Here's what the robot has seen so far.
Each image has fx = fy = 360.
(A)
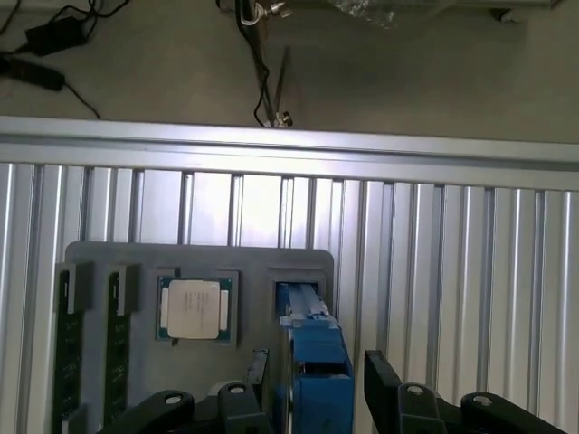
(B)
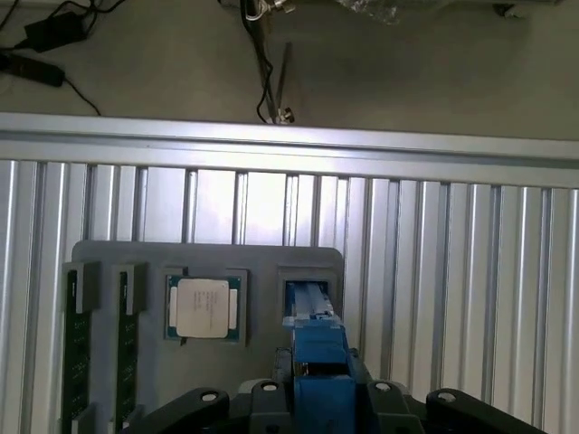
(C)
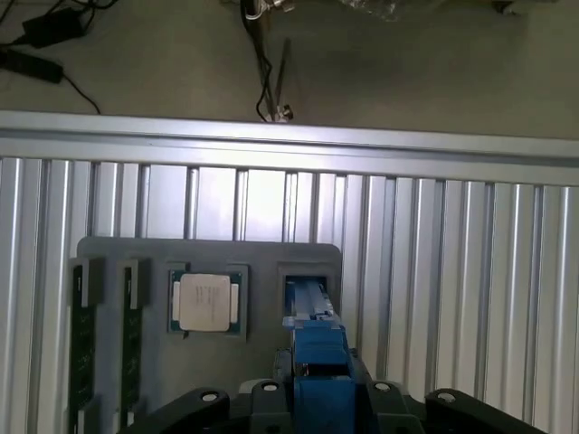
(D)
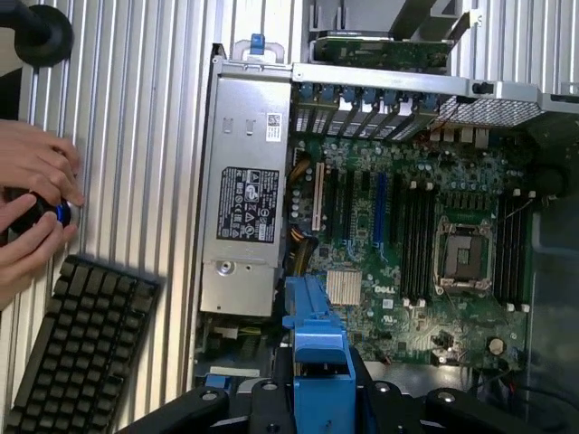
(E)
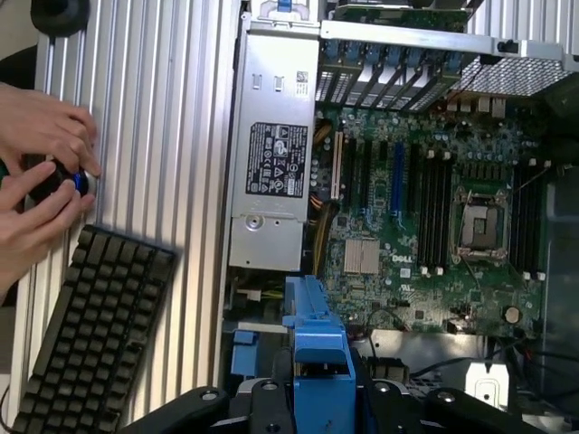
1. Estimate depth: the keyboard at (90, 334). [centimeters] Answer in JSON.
{"estimate_cm": 43.6}
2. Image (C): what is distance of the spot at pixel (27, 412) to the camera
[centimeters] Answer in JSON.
{"estimate_cm": 28.2}
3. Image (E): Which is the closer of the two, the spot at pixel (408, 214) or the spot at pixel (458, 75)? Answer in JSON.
{"estimate": "spot at pixel (458, 75)"}
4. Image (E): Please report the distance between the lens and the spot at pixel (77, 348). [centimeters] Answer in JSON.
{"estimate_cm": 43.6}
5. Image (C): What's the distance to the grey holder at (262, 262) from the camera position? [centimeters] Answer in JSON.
{"estimate_cm": 27.5}
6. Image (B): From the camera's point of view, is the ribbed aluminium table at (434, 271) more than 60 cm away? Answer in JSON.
{"estimate": false}
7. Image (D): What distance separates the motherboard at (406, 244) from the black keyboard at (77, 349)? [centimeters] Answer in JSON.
{"estimate_cm": 43.5}
